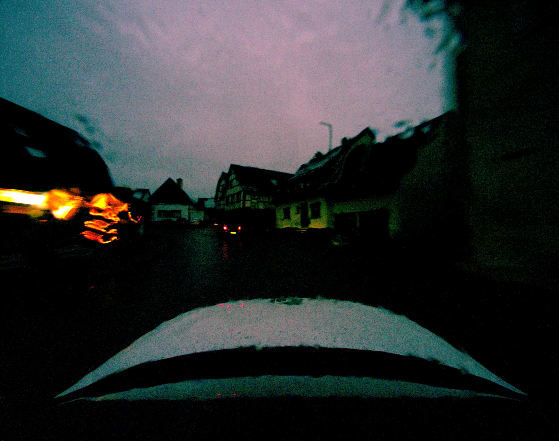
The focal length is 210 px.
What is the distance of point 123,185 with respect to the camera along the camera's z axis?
14.6 metres

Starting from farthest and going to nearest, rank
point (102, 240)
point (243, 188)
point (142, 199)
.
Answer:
point (243, 188) → point (142, 199) → point (102, 240)

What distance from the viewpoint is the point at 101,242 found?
10160 millimetres

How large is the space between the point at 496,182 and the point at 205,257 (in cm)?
935

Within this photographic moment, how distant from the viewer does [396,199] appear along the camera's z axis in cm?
1146

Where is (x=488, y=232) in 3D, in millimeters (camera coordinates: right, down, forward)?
(3742, 233, 3824)

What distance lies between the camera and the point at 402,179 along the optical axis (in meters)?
11.3

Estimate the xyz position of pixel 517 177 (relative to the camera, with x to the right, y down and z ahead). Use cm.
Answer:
(383, -67, 342)

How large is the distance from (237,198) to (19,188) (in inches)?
867

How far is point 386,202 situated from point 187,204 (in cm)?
4106

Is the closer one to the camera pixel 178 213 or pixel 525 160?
pixel 525 160

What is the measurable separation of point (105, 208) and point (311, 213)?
15.0m

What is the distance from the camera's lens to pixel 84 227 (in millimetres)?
7657

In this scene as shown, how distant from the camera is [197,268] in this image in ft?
23.1

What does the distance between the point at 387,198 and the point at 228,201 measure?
2360cm

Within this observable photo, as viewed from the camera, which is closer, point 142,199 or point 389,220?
point 389,220

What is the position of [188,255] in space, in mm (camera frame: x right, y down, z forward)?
(-4703, 1757, 10346)

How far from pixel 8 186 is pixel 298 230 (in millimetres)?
17238

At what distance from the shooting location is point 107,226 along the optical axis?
10.6 meters

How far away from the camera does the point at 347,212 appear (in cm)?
1507

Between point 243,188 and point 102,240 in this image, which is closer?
point 102,240

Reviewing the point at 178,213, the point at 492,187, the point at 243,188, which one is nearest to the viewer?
the point at 492,187

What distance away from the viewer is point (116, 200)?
13.2 metres
